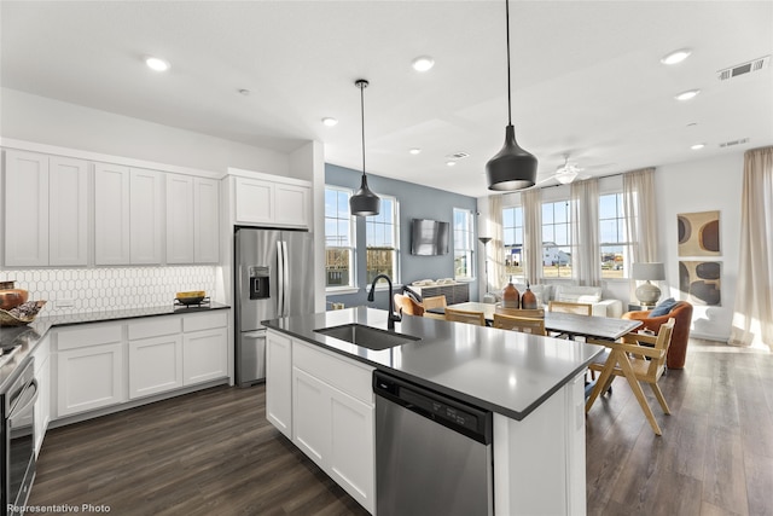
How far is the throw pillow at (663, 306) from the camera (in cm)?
422.5
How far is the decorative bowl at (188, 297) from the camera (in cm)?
359.4
